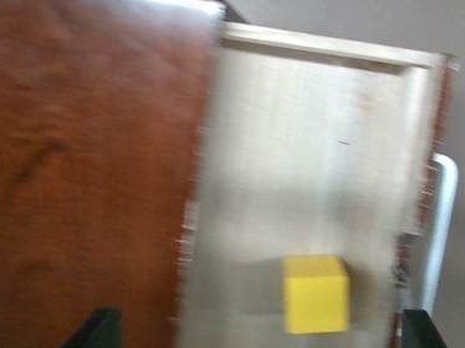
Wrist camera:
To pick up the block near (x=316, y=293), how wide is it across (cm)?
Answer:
5.5 cm
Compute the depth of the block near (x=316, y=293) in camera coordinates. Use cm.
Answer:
39.3 cm
